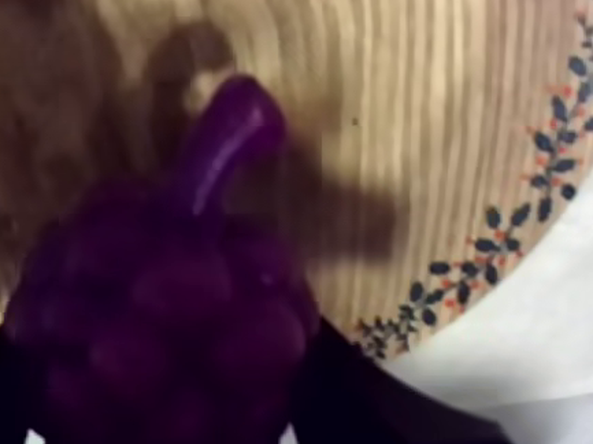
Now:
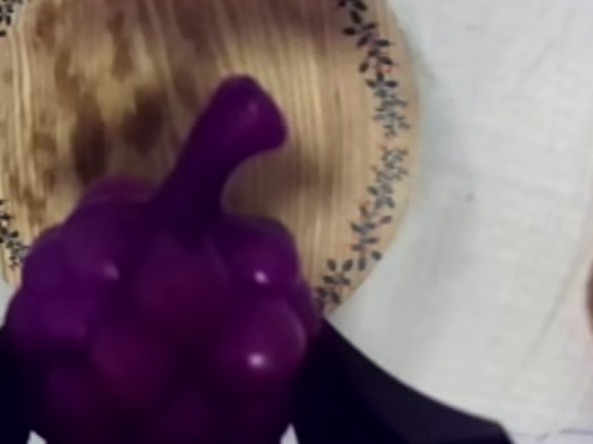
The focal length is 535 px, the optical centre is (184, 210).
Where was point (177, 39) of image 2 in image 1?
out of view
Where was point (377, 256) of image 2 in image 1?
[569, 194]
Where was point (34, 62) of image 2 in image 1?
out of view
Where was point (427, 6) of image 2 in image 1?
out of view
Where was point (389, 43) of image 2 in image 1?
out of view
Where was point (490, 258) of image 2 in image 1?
out of view
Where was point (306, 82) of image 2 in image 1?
out of view
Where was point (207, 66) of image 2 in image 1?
out of view
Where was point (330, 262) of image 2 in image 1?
[490, 213]
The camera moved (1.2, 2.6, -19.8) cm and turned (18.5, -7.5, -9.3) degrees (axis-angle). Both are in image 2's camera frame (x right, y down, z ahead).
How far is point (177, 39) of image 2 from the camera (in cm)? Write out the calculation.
In image 1: out of view, so can't triangulate
Depth ≈ 31.3 cm
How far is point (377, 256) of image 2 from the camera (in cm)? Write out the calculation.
In image 1: (569, 194)
Lens distortion: too large to triangulate
Depth ≈ 30.4 cm
